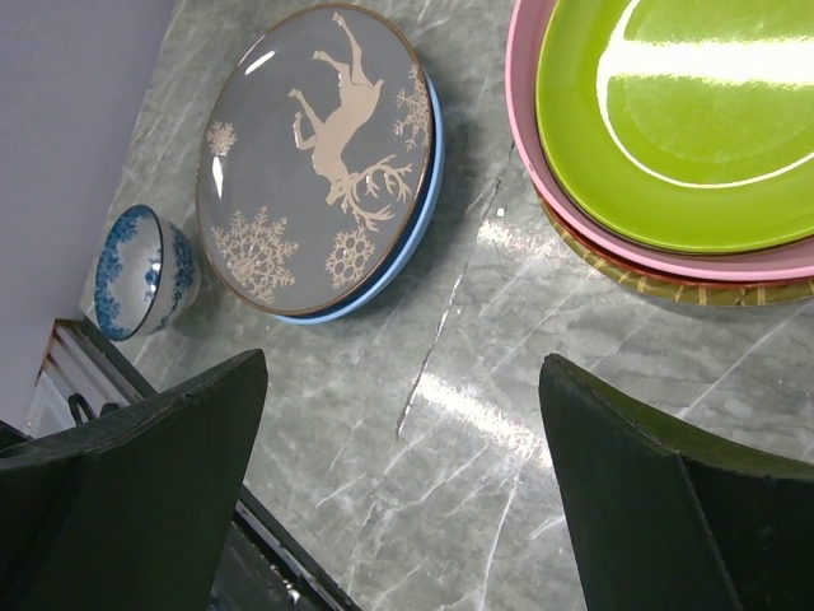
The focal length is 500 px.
How far ahead of the fingertips, in the direction they point, is the pale deer drawing?
A. 5 centimeters
B. 11 centimeters
C. 50 centimeters
D. 24 centimeters
-> D. 24 centimeters
How far away is the blue plate at (411, 241) from the hand's fingertips?
A. 31 centimeters
B. 15 centimeters
-> B. 15 centimeters
Question for the scene: gripper goes 10 centimeters ahead in its facing direction — is the grey plate at (318, 143) still beyond it?
A. No
B. Yes
-> B. Yes
Right or left: which way to slide the gripper toward the pale deer drawing?
A. right
B. left
-> B. left
